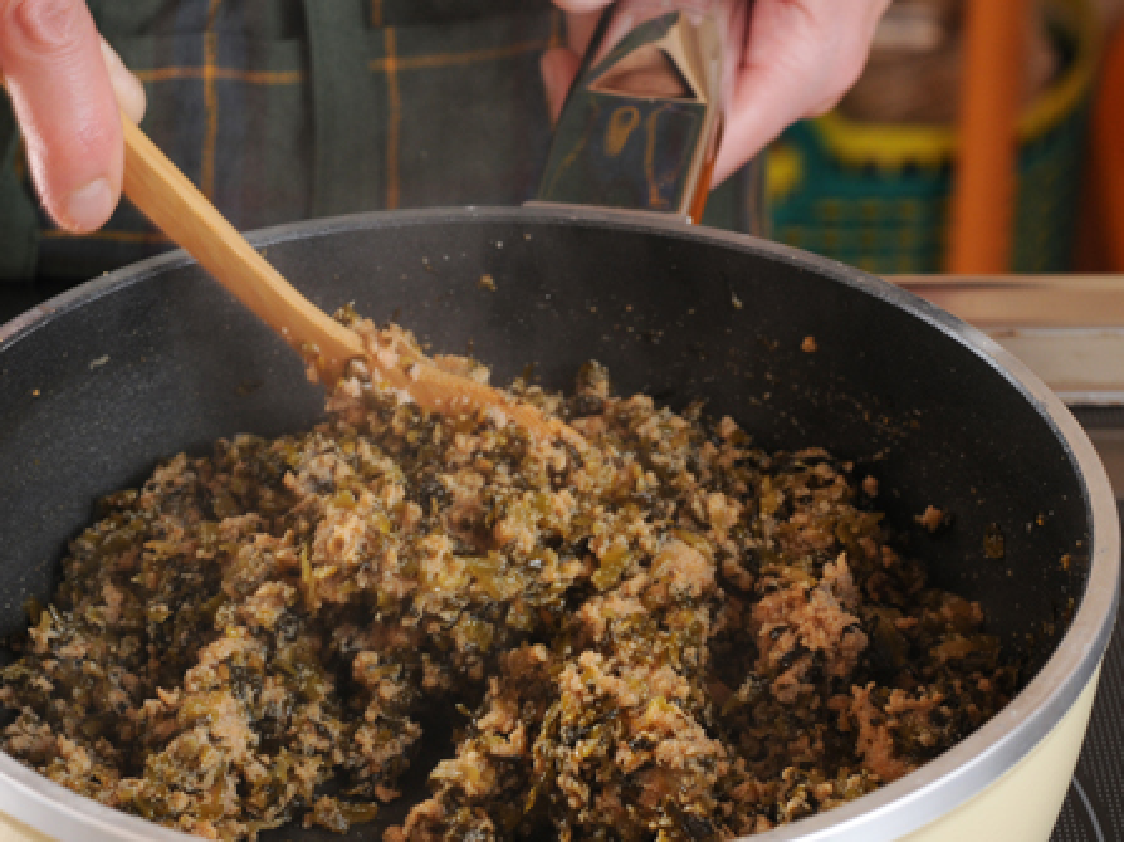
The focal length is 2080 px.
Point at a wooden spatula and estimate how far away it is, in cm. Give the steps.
Pixel: (290, 302)
Edges: (124, 177), (577, 438)
Size in pixels = sqrt((577 - 124)**2 + (438 - 177)**2) = 523 px
Physical size ~ 12.5 cm
Depth = focal length * physical size / size in pixels = 2080 * 12.5 / 523 = 49.7 cm
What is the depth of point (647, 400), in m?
0.55
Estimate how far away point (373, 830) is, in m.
0.48
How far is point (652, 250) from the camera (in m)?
0.53
